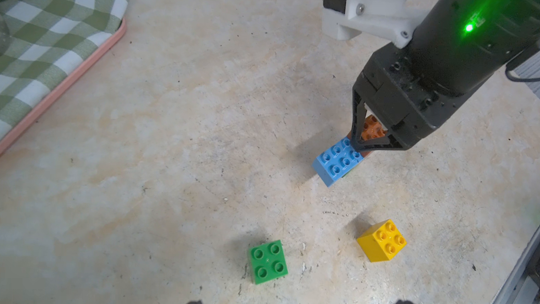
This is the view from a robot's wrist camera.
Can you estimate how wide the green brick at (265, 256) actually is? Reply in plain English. A gripper closing on the green brick at (265, 256) needs an opening of about 0.031 m.
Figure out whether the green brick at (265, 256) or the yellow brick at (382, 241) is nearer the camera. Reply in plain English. Between the yellow brick at (382, 241) and the green brick at (265, 256), the one more in the foreground is the green brick.
